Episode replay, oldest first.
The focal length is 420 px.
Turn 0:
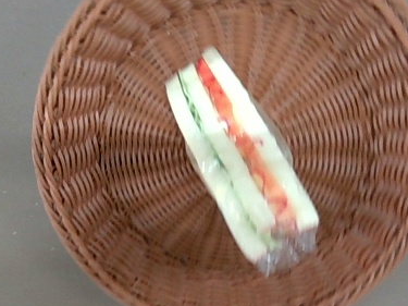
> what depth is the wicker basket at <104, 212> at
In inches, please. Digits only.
13.5
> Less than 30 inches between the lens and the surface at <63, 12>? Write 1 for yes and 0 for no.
1
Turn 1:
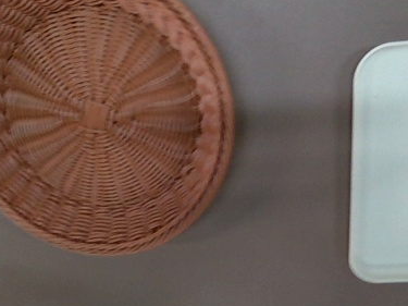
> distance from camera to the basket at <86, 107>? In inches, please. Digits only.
18.0
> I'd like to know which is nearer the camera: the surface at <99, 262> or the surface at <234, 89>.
surface at <234, 89>
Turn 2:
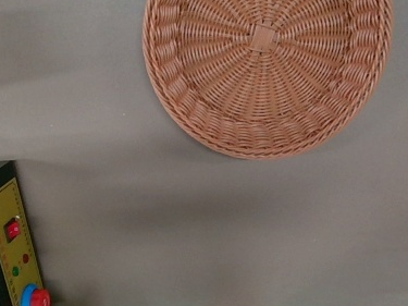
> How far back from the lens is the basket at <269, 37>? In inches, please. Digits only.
21.8
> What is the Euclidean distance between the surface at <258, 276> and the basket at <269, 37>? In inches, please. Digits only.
14.2
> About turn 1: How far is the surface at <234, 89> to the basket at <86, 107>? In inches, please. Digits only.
6.3
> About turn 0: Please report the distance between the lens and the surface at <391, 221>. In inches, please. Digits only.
12.5
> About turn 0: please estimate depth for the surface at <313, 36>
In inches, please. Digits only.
12.7
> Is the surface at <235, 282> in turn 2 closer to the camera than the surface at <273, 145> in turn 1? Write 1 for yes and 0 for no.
0
